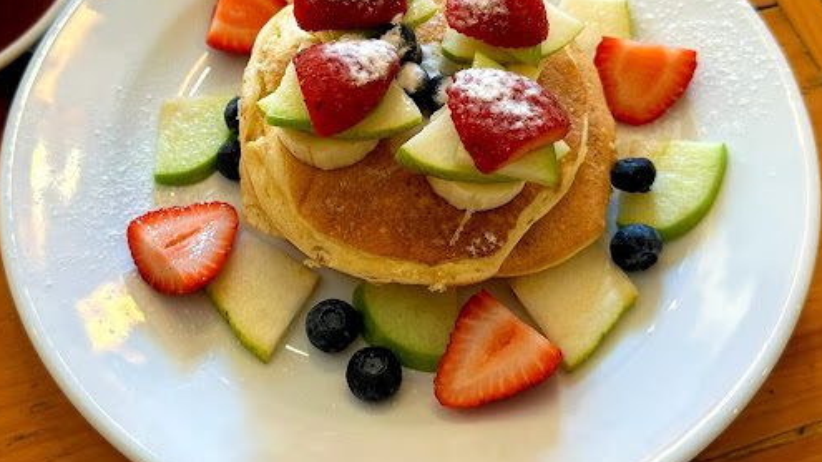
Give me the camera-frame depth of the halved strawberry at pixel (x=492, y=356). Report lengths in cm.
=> Around 45.6 centimetres
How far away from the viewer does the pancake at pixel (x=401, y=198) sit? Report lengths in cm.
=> Around 47.9 centimetres
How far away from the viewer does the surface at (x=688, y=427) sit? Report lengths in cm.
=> Around 43.6 centimetres
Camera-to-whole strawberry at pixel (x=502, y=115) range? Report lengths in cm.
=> Around 44.8 centimetres
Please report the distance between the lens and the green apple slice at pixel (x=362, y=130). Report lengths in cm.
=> Around 46.9 centimetres
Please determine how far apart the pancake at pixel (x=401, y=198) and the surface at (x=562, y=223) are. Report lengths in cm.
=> Around 5.4 centimetres
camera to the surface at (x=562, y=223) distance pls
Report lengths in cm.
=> Around 48.4 centimetres
